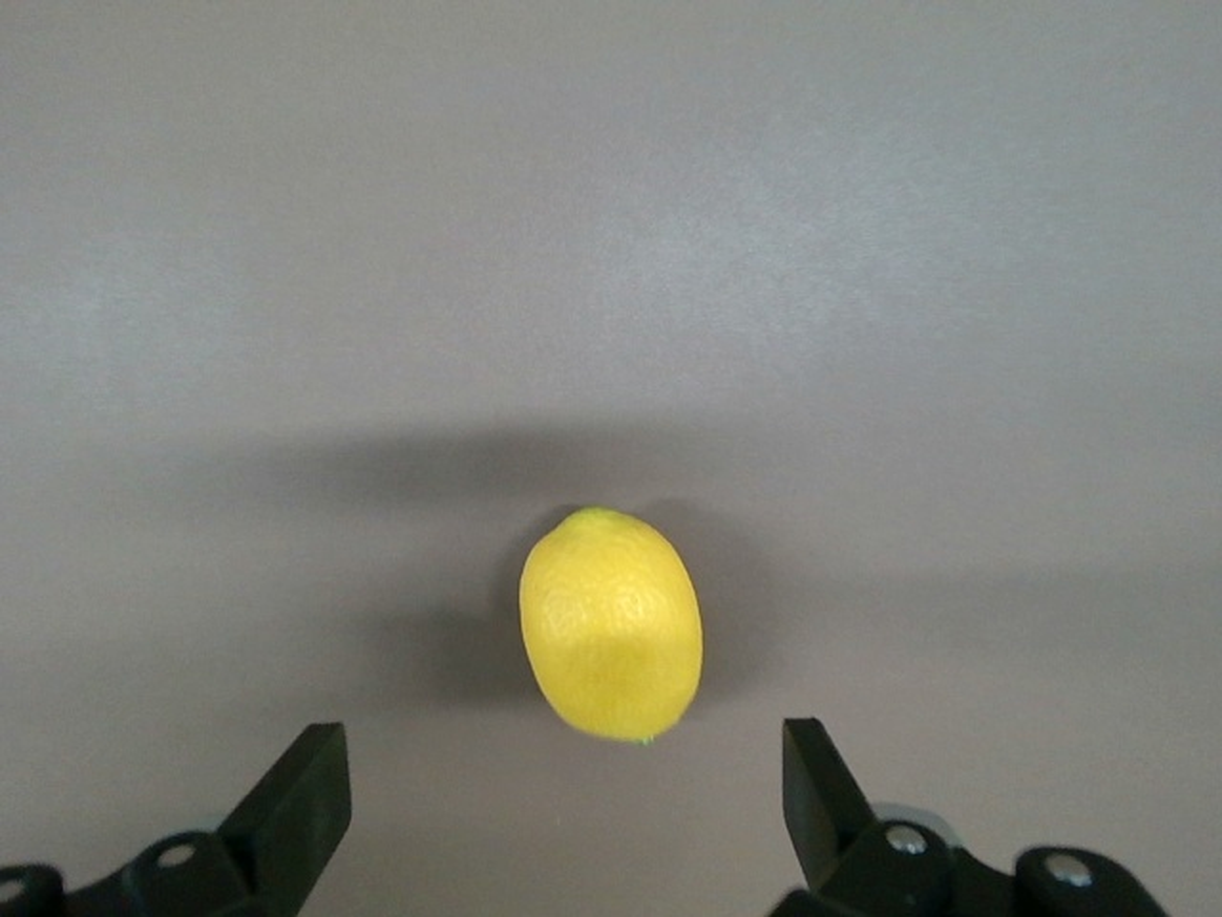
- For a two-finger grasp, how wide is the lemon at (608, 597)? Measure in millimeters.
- 62 millimeters
